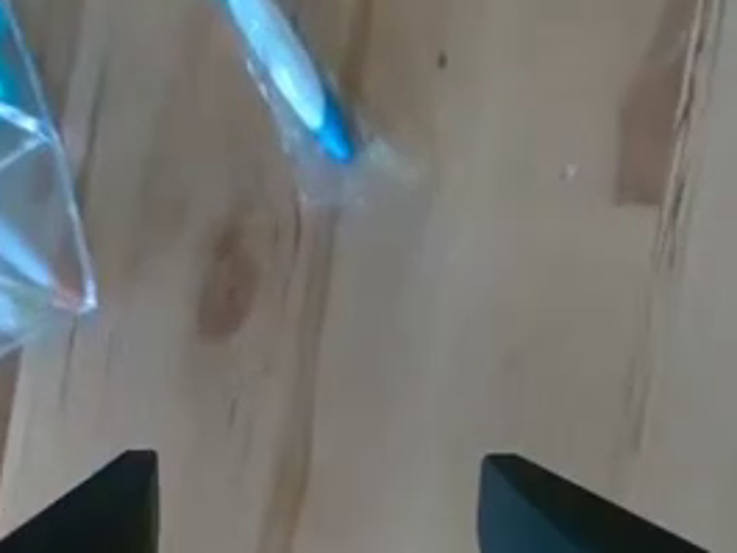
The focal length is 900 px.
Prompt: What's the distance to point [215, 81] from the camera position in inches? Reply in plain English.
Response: That's 10.7 in.

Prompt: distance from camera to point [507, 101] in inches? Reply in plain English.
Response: Depth: 9.9 in.

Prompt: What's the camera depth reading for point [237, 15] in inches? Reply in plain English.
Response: Estimated at 10.6 in.

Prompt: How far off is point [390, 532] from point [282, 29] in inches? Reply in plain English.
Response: They're about 5.7 in apart.

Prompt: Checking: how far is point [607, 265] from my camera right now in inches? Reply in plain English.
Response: 9.5 in, roughly.

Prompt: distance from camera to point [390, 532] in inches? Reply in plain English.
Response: Looks like 9.5 in.

